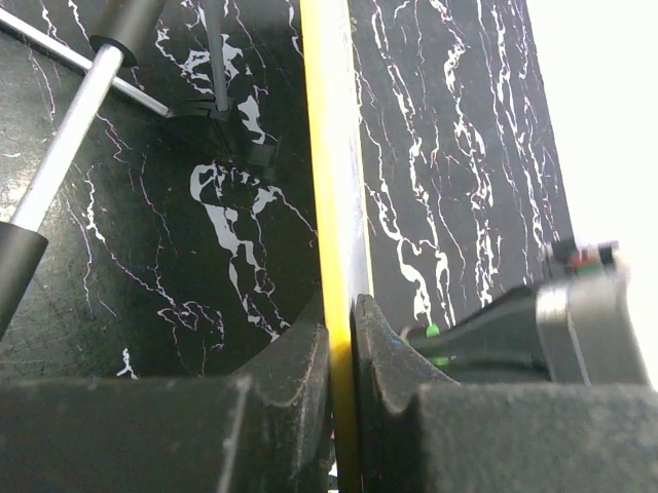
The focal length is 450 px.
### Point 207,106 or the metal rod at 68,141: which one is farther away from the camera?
point 207,106

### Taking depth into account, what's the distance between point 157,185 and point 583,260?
about 7.4 inches

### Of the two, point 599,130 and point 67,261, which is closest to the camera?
point 67,261

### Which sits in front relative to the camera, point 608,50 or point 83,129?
point 83,129

